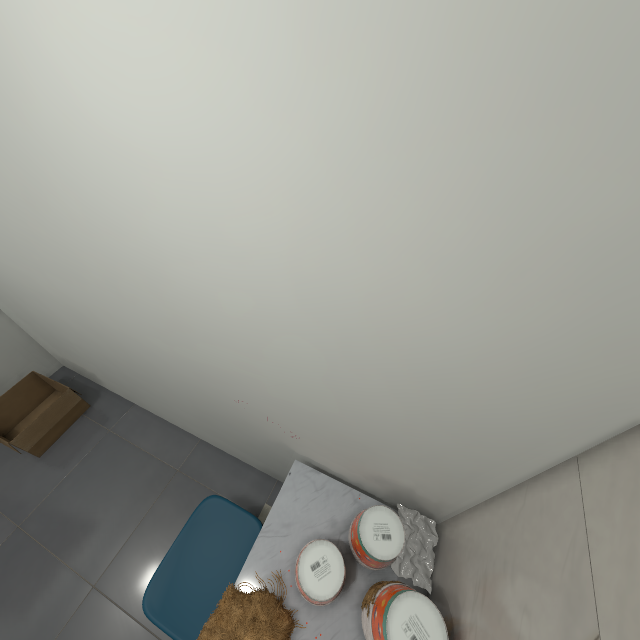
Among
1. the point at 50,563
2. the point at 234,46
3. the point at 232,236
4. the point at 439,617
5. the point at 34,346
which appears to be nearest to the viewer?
the point at 234,46

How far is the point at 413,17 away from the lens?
0.250 metres

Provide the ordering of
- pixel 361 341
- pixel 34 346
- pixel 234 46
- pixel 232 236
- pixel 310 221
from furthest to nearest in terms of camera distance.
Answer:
1. pixel 34 346
2. pixel 361 341
3. pixel 232 236
4. pixel 310 221
5. pixel 234 46

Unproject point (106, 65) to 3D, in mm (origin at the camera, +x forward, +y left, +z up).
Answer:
(403, 292, 348)

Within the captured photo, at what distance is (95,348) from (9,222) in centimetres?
80.1

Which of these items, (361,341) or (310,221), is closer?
(310,221)

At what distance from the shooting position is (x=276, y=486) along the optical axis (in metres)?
1.824

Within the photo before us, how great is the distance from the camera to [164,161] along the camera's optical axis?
47.5cm

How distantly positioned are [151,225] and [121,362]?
3.883 ft

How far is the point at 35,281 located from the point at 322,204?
139.1 centimetres

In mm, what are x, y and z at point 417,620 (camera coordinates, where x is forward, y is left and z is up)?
(701, -232, -715)

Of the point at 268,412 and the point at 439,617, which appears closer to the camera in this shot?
the point at 439,617

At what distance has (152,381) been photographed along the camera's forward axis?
4.899 ft

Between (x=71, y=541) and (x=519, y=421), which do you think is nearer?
(x=519, y=421)

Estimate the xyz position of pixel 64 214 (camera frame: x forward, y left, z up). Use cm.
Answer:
(72.6, 62.9, 26.0)

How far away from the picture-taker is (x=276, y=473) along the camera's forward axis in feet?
5.694

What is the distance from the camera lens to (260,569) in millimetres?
1012

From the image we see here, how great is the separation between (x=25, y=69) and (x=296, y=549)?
140.1 centimetres

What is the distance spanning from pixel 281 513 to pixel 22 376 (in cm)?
227.0

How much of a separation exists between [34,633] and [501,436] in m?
2.261

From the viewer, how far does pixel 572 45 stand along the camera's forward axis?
22.5 centimetres

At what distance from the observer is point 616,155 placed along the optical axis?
25.5cm

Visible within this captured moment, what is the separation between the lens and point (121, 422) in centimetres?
207.3
